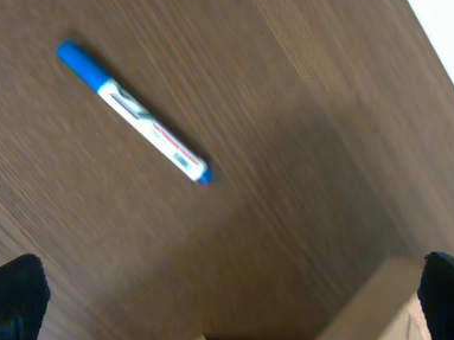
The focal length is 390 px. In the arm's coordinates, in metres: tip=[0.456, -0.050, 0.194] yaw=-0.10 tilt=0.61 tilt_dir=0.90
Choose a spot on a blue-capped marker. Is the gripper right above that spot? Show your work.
Blue-capped marker: at (100, 82)
Where the gripper would land: (139, 194)
Gap right in the picture: about -0.030 m
Gap up in the picture: about 0.079 m
Picture right, in the arm's axes = (cos(yaw), sin(yaw)) = (cos(-0.10), sin(-0.10)) = (0.995, -0.100)
Picture up, in the arm's axes = (-sin(yaw), cos(yaw)) = (0.100, 0.995)
Move = gap right * picture right + gap up * picture up = -0.030 * (0.995, -0.100) + 0.079 * (0.100, 0.995) = (-0.022, 0.082) m
New position = tip + move = (0.456, -0.050) + (-0.022, 0.082) = (0.434, 0.032) m
Distance to move = sqrt((-0.022)^2 + 0.082^2) = 0.085 m
Lined up (within 0.02 m)? 0.085 >= 0.02, so no
